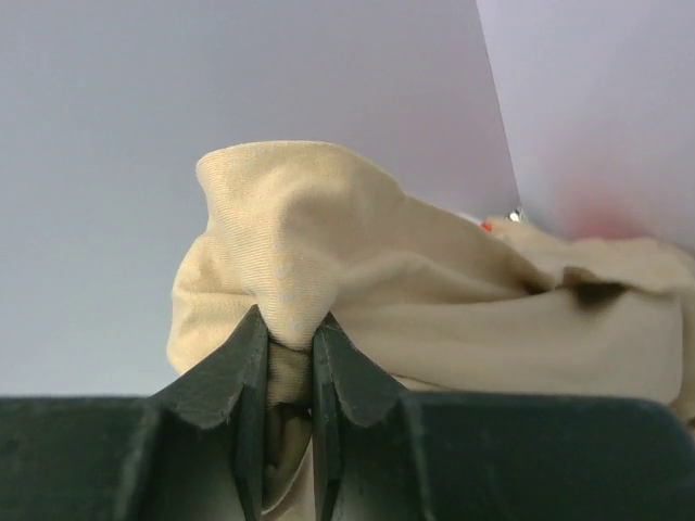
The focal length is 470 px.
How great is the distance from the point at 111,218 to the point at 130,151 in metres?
0.07

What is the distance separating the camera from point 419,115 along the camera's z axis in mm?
491

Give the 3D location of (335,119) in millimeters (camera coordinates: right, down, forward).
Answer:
(-13, -136, 456)

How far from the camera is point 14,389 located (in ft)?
1.66

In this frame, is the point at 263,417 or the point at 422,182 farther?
the point at 422,182

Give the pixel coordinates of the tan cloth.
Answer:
(452, 293)

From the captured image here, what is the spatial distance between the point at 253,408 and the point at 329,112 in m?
0.40

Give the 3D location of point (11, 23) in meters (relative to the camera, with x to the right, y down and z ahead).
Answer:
(-0.230, -0.163, 0.297)

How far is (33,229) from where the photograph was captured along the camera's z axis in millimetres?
400

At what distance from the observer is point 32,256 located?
0.42 meters

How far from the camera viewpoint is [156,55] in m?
0.35

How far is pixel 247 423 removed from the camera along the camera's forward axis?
7.2 centimetres

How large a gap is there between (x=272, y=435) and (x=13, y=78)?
357 millimetres

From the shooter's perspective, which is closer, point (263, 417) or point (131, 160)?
point (263, 417)

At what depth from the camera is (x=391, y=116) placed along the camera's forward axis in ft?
1.57

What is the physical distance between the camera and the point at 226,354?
9.8cm

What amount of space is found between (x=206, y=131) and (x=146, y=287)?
191 millimetres

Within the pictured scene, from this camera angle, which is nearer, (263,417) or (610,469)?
(610,469)
